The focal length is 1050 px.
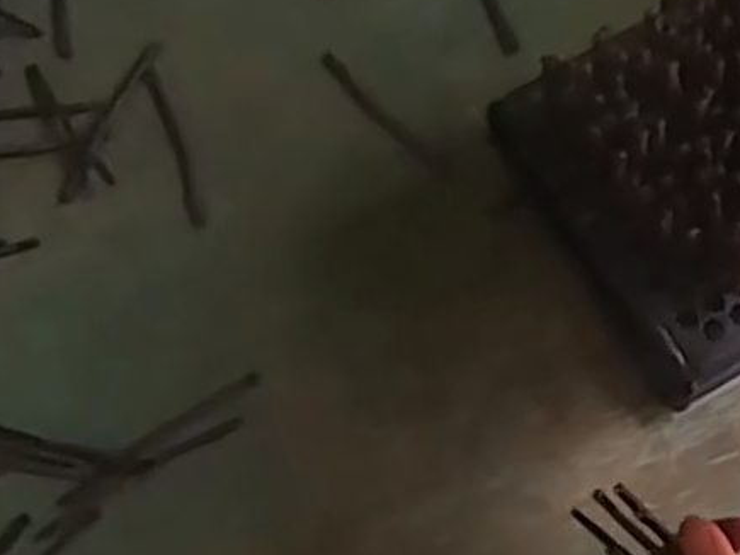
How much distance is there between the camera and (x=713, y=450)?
451mm

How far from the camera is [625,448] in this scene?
0.456m

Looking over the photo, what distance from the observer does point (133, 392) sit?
504 millimetres

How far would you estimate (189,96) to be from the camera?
1.832ft

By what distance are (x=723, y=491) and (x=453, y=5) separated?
0.284 metres

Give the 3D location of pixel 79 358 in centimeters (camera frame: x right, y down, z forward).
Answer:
(-13.5, 3.8, 51.5)

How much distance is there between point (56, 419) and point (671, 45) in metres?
0.320

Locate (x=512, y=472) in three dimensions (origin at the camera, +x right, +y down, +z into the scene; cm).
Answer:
(6.3, 8.6, 46.2)

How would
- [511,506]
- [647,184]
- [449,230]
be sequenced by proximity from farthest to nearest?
[449,230] → [511,506] → [647,184]

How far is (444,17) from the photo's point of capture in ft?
1.818

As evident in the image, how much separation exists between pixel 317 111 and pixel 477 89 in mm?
83

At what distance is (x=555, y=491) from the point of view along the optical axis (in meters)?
0.456

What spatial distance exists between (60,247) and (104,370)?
0.233ft

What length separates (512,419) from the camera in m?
0.470

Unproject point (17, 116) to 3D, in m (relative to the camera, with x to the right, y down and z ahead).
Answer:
(-0.182, -0.084, 0.569)

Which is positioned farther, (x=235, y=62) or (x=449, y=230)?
(x=235, y=62)

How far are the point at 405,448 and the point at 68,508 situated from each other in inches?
5.93

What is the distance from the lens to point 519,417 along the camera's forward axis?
1.538 feet

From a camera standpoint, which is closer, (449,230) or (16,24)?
(449,230)

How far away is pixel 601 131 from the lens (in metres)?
0.386

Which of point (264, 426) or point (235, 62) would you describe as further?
point (235, 62)

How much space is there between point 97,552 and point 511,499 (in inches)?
7.17

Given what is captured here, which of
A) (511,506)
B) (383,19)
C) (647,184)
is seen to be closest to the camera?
(647,184)
